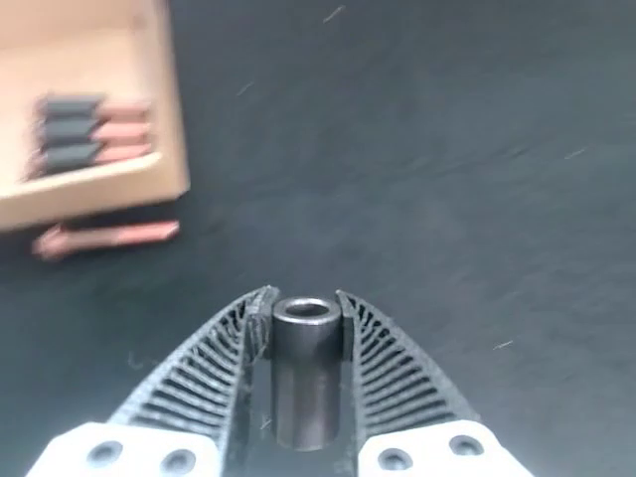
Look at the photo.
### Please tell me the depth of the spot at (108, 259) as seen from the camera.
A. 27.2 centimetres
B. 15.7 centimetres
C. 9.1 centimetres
A. 27.2 centimetres

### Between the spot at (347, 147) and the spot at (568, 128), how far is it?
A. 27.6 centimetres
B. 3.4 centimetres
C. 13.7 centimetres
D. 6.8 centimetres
C. 13.7 centimetres

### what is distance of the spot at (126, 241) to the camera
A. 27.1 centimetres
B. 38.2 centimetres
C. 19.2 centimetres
A. 27.1 centimetres

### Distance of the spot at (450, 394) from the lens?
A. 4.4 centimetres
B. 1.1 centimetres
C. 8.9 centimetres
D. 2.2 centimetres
C. 8.9 centimetres

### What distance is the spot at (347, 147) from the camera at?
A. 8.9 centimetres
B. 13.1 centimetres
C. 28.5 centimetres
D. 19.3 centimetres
C. 28.5 centimetres

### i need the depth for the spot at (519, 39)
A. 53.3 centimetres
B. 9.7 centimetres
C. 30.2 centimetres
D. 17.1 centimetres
C. 30.2 centimetres

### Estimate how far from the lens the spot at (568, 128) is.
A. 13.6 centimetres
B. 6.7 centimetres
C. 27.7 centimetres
C. 27.7 centimetres

